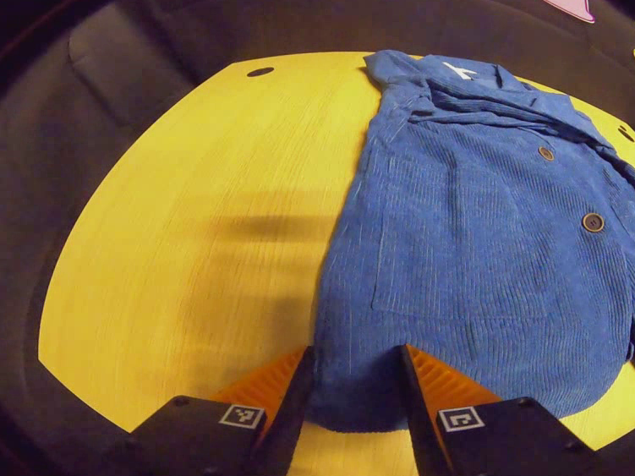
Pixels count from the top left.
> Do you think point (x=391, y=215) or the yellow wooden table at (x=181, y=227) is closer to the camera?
point (x=391, y=215)
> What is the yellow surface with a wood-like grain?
It is a tabletop.
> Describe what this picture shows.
A gripper with dark and orange fingers is at the edge of a blue corduroy garment with brown buttons, which lies on a yellow wooden table with dark material around it.
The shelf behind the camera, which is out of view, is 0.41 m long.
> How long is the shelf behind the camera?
0.41 m
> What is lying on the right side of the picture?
A blue corduroy shirt
